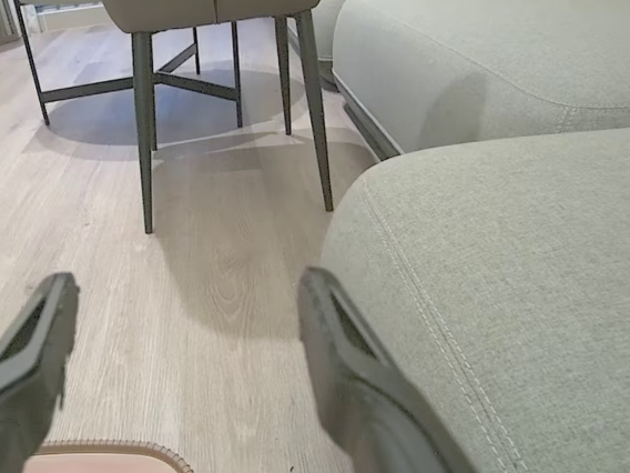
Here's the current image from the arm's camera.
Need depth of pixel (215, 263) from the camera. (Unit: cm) Somewhere near 102.0 cm.
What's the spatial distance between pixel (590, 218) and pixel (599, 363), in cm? About 14.1 cm, straight-line.
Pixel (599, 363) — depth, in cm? 34.1 cm.
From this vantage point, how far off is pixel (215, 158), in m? Depth: 1.418 m.
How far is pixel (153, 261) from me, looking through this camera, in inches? 40.2 in from the camera.
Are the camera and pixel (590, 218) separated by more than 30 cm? yes
